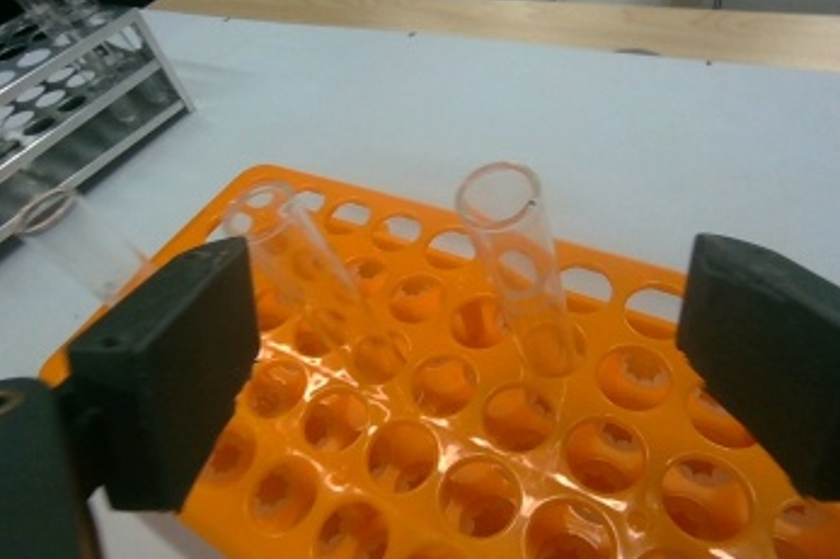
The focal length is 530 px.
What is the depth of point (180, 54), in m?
0.439
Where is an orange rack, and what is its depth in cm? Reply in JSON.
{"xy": [468, 460], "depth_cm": 13.1}
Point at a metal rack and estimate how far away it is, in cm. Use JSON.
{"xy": [39, 100], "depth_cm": 30.7}
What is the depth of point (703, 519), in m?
0.115
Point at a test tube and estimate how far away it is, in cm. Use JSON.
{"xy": [499, 206], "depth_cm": 9.6}
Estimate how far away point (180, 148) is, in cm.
34.5
